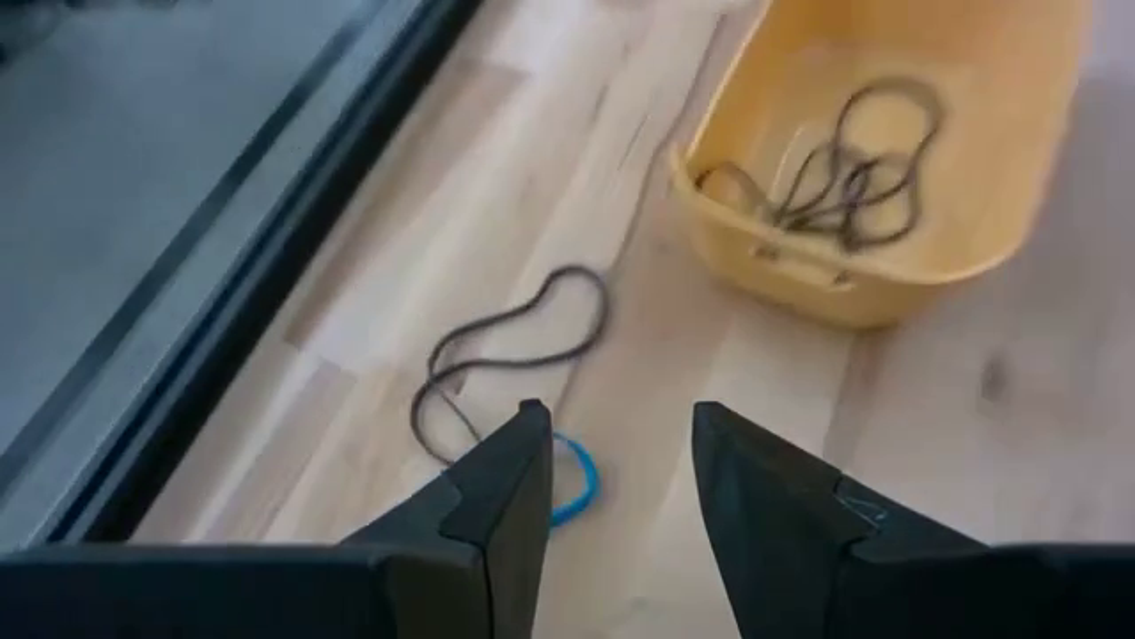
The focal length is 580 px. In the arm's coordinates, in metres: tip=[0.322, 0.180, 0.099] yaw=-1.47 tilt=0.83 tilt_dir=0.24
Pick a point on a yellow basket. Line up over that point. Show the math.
Yellow basket: pixel (990, 50)
Going straight down, the gripper lands at: (649, 510)
Offset right in the image ≈ 0.148 m
Offset up in the image ≈ 0.168 m
Image right, in the arm's axes = (cos(yaw), sin(yaw)) = (cos(-1.47), sin(-1.47)) = (0.101, -0.995)
Image up, in the arm's axes = (-sin(yaw), cos(yaw)) = (0.995, 0.101)
Move = offset right * image right + offset up * image up = 0.148 * (0.101, -0.995) + 0.168 * (0.995, 0.101) = (0.182, -0.130) m
Goal = tip + move = (0.322, 0.180) + (0.182, -0.130) = (0.504, 0.050) m
Distance to move = sqrt(0.182^2 + (-0.130)^2) = 0.224 m
Lined up before moving (within 0.02 m)? 0.224 >= 0.02, so no
